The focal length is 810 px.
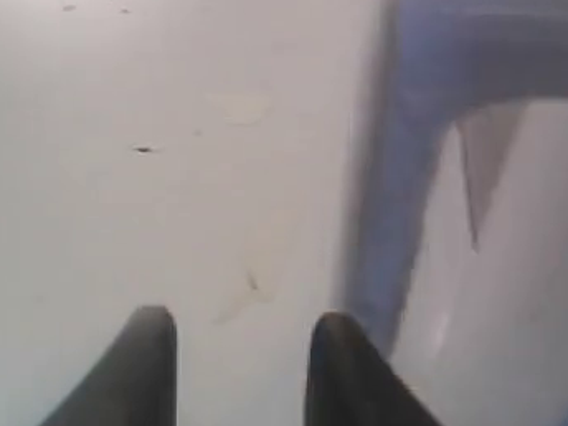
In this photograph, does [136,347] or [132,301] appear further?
[132,301]

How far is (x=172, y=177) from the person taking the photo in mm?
372

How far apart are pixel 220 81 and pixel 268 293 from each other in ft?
0.416

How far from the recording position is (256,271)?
0.343 meters

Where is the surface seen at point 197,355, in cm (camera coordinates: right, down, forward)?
(-3.4, 5.5, 31.9)

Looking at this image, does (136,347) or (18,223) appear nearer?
(136,347)

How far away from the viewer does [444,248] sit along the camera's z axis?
35.3 centimetres

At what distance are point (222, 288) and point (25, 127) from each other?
133 millimetres

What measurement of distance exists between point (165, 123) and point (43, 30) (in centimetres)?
9.9

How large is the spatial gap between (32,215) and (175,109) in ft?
0.291

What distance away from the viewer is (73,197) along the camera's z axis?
364mm

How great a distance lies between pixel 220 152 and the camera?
38.2 cm

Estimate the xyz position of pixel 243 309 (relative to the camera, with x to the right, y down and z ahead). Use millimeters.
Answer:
(-17, 39, 332)

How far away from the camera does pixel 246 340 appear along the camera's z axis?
32.4 centimetres

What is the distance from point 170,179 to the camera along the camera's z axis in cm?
37.2

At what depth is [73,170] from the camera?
0.373 metres

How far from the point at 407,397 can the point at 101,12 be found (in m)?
0.390

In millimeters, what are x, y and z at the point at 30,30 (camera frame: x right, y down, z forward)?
(-138, -99, 432)

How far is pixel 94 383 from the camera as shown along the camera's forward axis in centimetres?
9.3

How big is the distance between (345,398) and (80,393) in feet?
0.096
